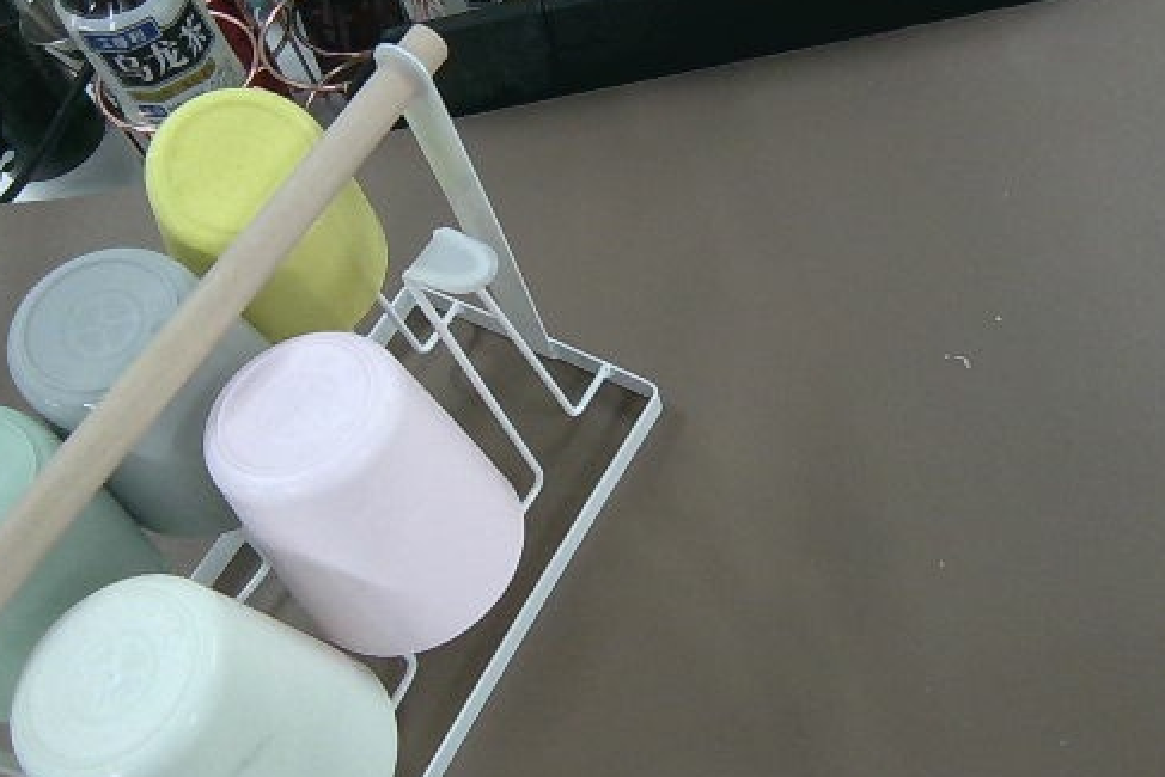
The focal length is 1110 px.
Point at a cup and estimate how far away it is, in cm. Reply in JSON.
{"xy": [369, 500], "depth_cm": 29.5}
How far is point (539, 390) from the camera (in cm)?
47.8
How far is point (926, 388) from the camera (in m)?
0.46
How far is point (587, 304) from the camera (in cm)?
49.7
